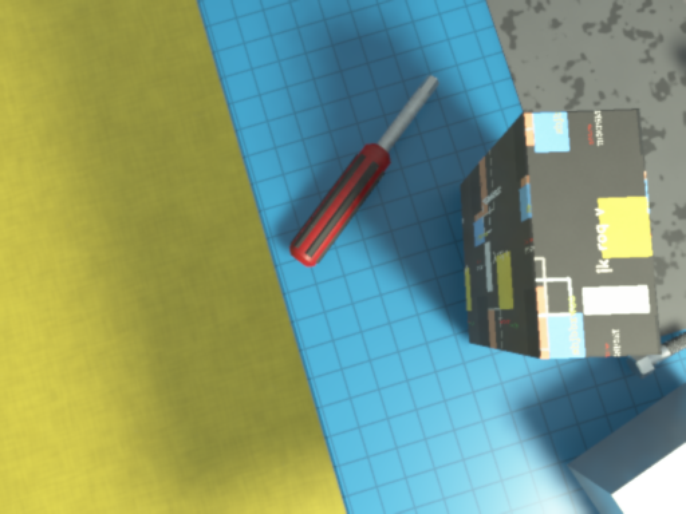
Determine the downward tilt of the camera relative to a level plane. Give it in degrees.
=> Roughly 84°.
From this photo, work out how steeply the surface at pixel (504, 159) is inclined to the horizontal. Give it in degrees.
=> Roughly 90°.
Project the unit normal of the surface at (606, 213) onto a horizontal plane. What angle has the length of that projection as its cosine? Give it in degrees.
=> Roughly 90°.
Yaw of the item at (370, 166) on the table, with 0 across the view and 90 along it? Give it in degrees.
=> Roughly 54°.
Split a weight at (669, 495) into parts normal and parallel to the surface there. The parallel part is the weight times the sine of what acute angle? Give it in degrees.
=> Roughly 0°.
